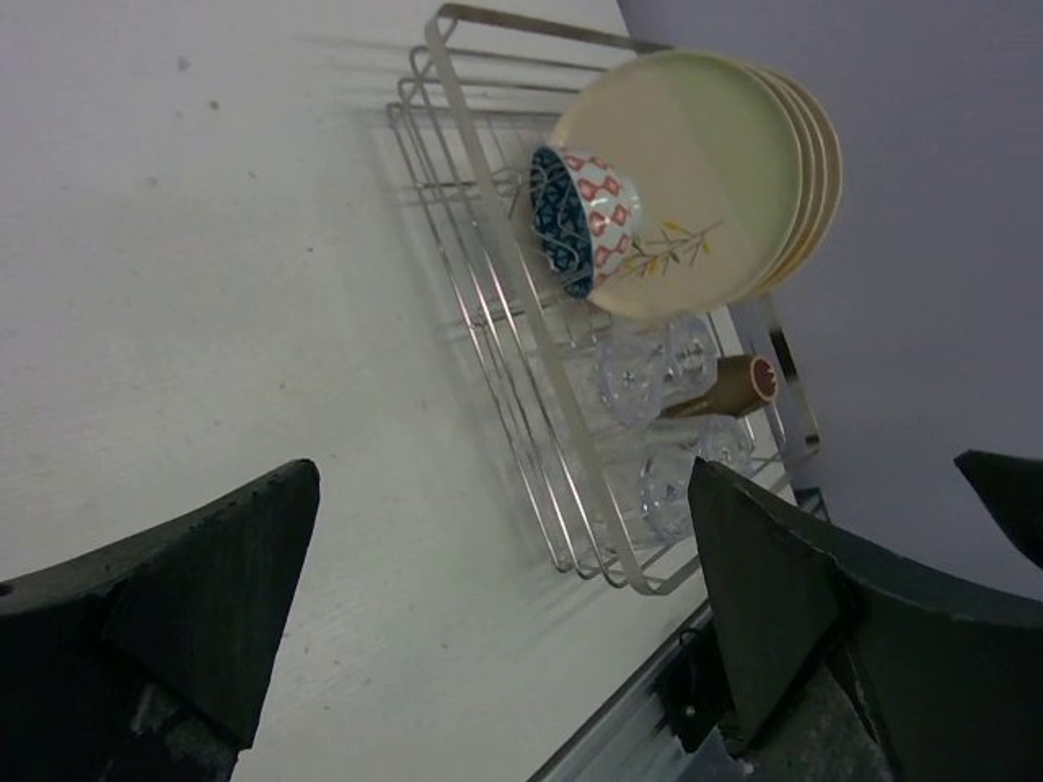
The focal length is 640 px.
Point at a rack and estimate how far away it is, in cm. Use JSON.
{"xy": [497, 88], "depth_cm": 58.0}
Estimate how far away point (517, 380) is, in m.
0.51
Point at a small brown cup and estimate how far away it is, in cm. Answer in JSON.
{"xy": [747, 382], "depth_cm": 54.0}
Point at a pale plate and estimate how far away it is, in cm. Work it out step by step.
Position in the image: (642, 114)
Edges: (653, 56), (716, 307)
Size in the image = √((716 - 653)² + (307 - 56)²) = 259 px
Physical size ≈ 20.1 cm
Distance from the camera = focal length × physical size / size in the image = 640 × 20.1 / 259 = 49.7 cm
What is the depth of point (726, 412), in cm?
56.1
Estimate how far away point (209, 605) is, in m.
0.10
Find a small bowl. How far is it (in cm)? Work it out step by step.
Position in the image: (584, 202)
Edges: (585, 152), (585, 295)
Size in the image = 295 - 152 = 143 px
Physical size ≈ 10.4 cm
Distance from the camera = focal length × physical size / size in the image = 640 × 10.4 / 143 = 46.5 cm
